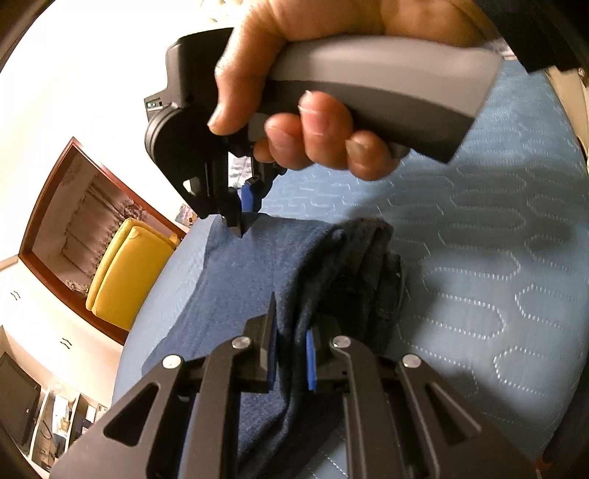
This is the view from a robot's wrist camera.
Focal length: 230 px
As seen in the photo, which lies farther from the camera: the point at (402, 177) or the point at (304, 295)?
the point at (402, 177)
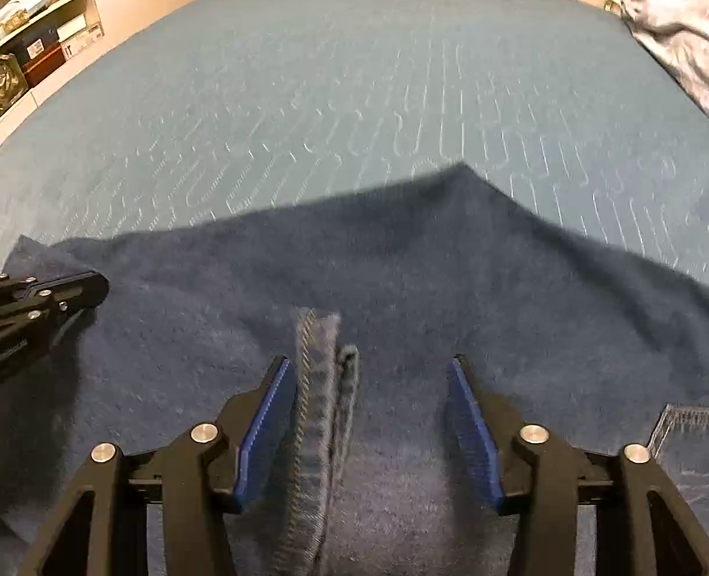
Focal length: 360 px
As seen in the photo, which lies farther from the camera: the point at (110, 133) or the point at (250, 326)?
the point at (110, 133)
